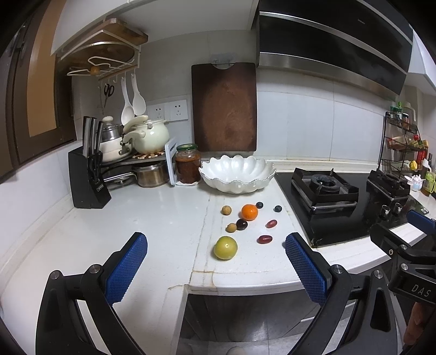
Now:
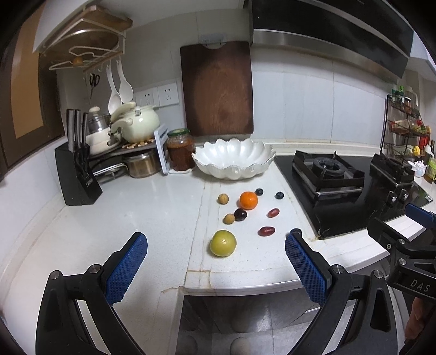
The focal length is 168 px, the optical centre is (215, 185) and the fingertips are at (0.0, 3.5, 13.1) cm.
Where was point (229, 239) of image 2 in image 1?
[231, 244]
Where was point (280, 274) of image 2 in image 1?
[278, 276]
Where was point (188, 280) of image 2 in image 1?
[193, 279]
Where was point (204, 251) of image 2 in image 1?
[208, 254]
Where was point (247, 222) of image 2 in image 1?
[247, 231]
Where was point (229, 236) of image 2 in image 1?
[231, 241]
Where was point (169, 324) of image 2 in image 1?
[174, 319]
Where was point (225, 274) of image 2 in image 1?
[227, 275]
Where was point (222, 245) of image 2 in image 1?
[225, 249]
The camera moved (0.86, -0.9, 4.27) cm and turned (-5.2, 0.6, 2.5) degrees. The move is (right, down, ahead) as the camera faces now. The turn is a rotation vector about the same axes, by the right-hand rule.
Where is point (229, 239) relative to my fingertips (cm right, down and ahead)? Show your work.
In image 1: (231, 244)
Lens distortion: small
With the camera's turn undone = (231, 244) rotated by (5.2, -0.6, -2.5) degrees = (231, 227)
Shift in y = 227 - 239 = -12 px
Pixels from centre = 227 - 185 = 42 px
Depth = (focal length · move down - pixels from centre · move ahead) / shift = (168 · (-0.9) - 42 · 4.27) / (-12) = (-151.2 - 179.34) / (-12) = -330.54 / (-12) = 27.5 cm
Right of the camera ≈ 2.2 cm
Down from the camera ≈ 9.3 cm
Offset = (right, down, depth) - fingertips = (2.2, 9.3, 27.5) - (0.0, 3.5, 13.1) = (2.2, 5.8, 14.4) cm
Between the fingers? no
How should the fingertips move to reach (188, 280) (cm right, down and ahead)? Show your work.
In image 1: (193, 279)
Lens distortion: noticeable, but triangulation still works here
With the camera's turn undone = (193, 279) rotated by (5.2, -0.6, -2.5) degrees = (196, 261)
Shift in y = 261 - 280 = -19 px
Pixels from centre = 261 - 185 = 76 px
Depth = (focal length · move down - pixels from centre · move ahead) / shift = (168 · (-0.9) - 76 · 4.27) / (-19) = (-151.2 - 324.52) / (-19) = -475.72 / (-19) = 25.0 cm
Right of the camera ≈ -4.7 cm
Down from the camera ≈ 16.1 cm
Offset = (right, down, depth) - fingertips = (-4.7, 16.1, 25.0) - (0.0, 3.5, 13.1) = (-4.7, 12.6, 11.9) cm
Between the fingers? no
